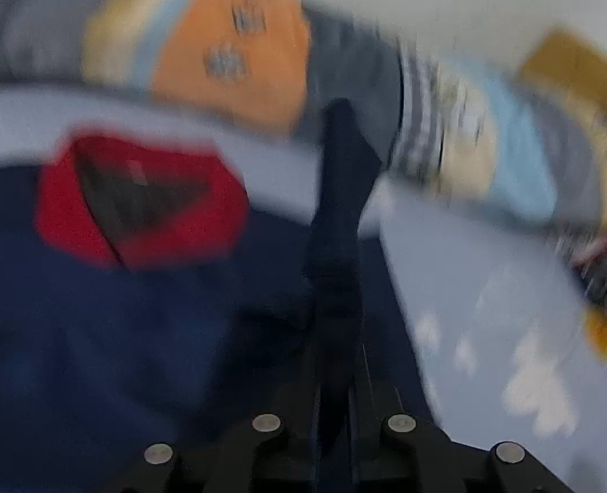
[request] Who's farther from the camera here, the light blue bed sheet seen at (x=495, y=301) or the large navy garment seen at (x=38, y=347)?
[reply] the light blue bed sheet
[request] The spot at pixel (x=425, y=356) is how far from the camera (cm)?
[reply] 26.5 cm
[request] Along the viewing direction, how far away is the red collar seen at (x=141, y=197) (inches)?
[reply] 10.0 in
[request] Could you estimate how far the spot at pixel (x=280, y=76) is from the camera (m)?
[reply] 0.321 m
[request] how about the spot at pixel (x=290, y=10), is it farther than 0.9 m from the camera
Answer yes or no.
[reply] no
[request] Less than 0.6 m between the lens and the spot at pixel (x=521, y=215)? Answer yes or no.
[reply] yes
